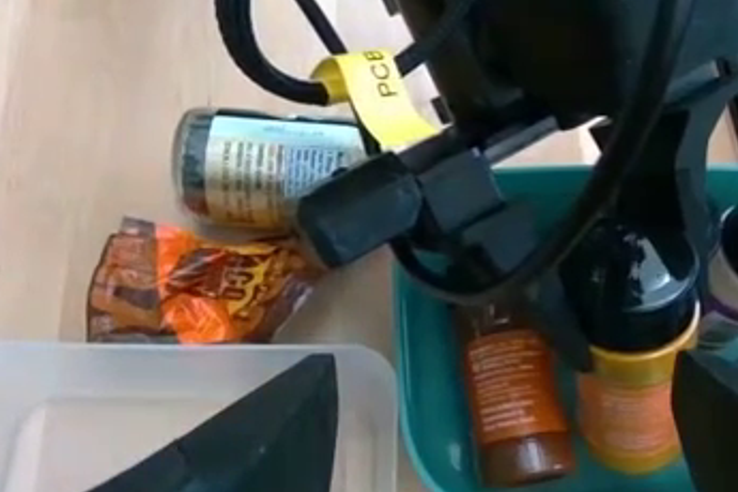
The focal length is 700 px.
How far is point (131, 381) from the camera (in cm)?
32.3
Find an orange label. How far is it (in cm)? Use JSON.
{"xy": [638, 379], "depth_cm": 24.9}
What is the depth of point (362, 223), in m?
0.193
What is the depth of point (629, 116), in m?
0.150
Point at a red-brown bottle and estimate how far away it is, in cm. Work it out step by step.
Pixel: (514, 403)
Opposite edges: (469, 402), (555, 385)
Size in the image = √((555 − 469)² + (402 − 385)²) = 88 px
Real size ≈ 3.9 cm
Depth = focal length × real size / size in the image = 700 × 3.9 / 88 = 31.0 cm
